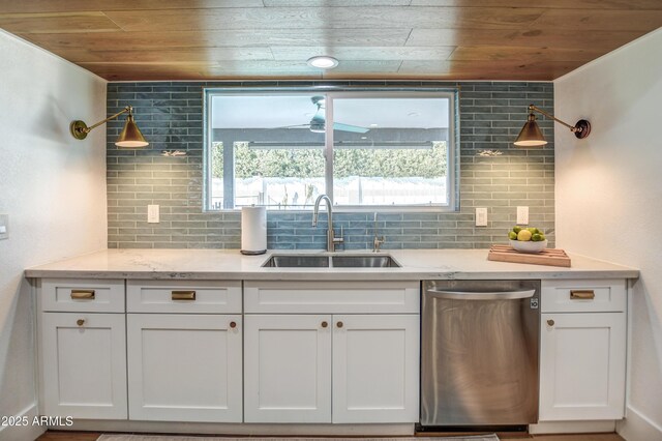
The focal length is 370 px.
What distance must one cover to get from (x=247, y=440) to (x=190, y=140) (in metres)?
1.81

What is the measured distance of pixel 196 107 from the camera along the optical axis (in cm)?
245

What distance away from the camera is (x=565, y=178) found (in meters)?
2.34

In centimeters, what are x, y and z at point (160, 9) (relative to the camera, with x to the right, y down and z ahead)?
(-71, -88, 155)

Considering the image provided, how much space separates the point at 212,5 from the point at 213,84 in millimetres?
962

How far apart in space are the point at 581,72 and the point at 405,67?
103cm

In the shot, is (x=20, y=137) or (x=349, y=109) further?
(x=349, y=109)

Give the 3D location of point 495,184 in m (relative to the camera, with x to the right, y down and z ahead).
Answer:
(1.09, -0.24, 2.45)

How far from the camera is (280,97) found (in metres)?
2.52

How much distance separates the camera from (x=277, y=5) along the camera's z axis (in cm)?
154

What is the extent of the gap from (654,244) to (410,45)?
1.50m

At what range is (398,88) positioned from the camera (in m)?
2.45

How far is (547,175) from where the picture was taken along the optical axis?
243 cm

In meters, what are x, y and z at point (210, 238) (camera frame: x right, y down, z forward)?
(-0.80, 0.12, 2.47)

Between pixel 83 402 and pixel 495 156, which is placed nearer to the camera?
pixel 83 402

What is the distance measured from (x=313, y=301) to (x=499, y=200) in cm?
146

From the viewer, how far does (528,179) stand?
8.01 ft

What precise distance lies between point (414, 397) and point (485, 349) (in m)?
0.42

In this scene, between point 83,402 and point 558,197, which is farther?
point 558,197

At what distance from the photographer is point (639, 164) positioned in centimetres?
181

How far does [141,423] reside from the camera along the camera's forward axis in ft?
6.18
